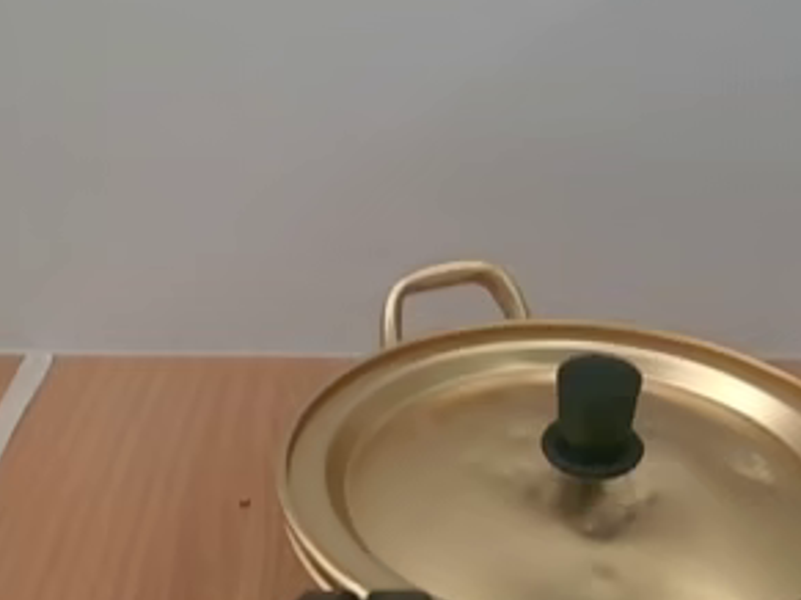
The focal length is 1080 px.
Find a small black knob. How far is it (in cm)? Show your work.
Position in the image: (595, 419)
Endpoints: (593, 353), (593, 483)
Size in pixels = 483 - 353 = 130 px
Physical size ≈ 3.5 cm
Depth = focal length × physical size / size in pixels = 1080 × 3.5 / 130 = 29.1 cm
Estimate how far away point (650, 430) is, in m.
0.311
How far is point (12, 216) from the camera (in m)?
0.460
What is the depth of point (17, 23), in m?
0.420
